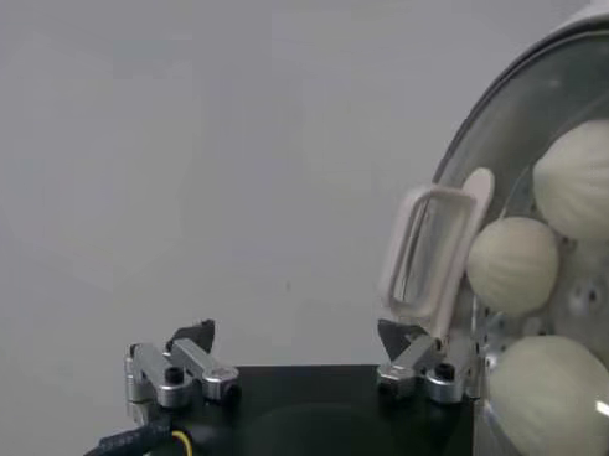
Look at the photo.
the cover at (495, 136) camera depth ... 0.358m
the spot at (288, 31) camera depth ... 0.541m
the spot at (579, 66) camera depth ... 0.285m
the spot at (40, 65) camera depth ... 0.517m
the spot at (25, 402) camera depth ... 0.520m
